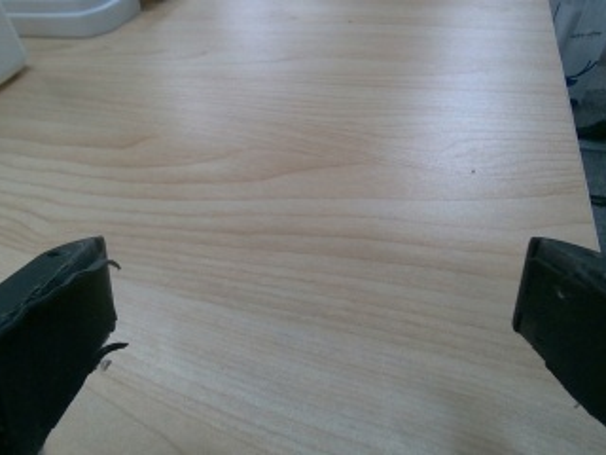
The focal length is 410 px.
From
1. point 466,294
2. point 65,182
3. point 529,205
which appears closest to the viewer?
point 466,294

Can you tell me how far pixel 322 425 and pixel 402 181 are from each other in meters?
0.11

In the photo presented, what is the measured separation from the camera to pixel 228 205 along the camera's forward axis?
17.7 cm

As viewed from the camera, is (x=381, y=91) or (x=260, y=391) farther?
(x=381, y=91)

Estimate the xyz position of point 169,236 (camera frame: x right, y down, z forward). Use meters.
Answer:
(-0.055, 0.004, 0.167)

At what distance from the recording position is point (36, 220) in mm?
179

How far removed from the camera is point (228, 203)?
0.586 ft

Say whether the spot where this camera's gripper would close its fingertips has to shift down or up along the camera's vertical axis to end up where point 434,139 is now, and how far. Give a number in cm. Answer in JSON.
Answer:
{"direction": "up", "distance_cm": 5.0}

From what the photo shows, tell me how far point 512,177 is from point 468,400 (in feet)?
0.33

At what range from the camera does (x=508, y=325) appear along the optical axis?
132mm

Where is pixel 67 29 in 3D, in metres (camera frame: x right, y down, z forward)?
(-0.194, -0.163, 0.325)

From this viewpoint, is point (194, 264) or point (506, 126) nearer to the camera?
point (194, 264)

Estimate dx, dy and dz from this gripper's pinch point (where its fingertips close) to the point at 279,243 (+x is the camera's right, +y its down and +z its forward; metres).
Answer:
(-0.012, -0.002, 0.048)

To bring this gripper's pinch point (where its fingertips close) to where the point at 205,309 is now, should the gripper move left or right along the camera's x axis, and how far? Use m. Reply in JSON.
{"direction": "left", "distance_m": 0.037}

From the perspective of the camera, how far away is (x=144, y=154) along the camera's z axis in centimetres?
20.8

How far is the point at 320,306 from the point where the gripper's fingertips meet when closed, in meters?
0.03

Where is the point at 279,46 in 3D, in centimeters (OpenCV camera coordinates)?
(-1.7, -12.5, 28.3)

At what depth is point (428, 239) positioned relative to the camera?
0.518 ft

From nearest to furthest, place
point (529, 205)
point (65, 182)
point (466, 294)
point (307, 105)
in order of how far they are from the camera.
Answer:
point (466, 294), point (529, 205), point (65, 182), point (307, 105)

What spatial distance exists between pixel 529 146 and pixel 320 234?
10.6 cm

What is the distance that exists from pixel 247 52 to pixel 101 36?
0.447 feet

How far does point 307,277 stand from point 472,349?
2.27 inches

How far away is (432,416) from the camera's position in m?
0.12

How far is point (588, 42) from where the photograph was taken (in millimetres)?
1190

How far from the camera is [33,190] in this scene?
19.4cm

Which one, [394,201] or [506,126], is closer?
[394,201]

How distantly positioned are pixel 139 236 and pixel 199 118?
0.09 meters
